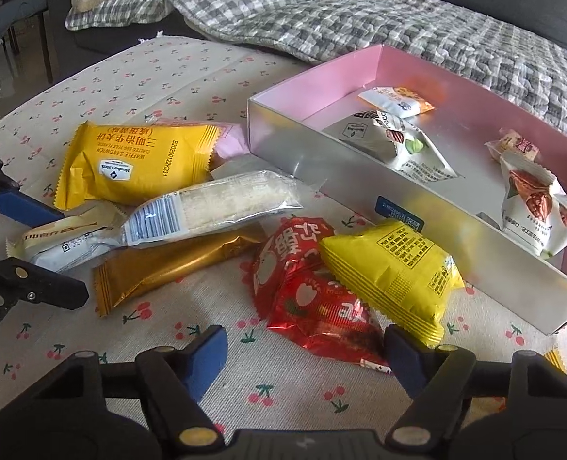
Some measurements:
Q1. Length of the straight line joining the red packet seen at (307, 287) and point (93, 368) in centimeters? Reply in plain English.
A1. I'd say 9.9 cm.

Q2. need distance point (120, 148) to point (364, 346)
Measure in centimeters. Reply in plain English.
A2. Close to 18.5 cm.

Q3. What's the camera depth reading for the red packet seen at (307, 287) in centimeters? Reply in plain English.
A3. About 15.3 cm.

Q4. Depth of point (521, 302) from the viewer in centimeters? Reply in plain English.
A4. Estimated at 17.5 cm.

Q5. what depth is point (5, 207) at
Measure in centimeters. Reply in plain English.
A5. About 17.6 cm.

Q6. what is distance between point (508, 287) and point (75, 118)
Measure in centimeters. Reply in plain English.
A6. roughly 41.4 cm

Q7. Pick the farther one: point (120, 148) or point (508, 287). Reply in plain English.
A7. Point (120, 148) is the more distant one.

Q8. How far into the scene is point (75, 118), counting from the camera in centimeters? Reply in plain English.
A8. About 32.9 cm.

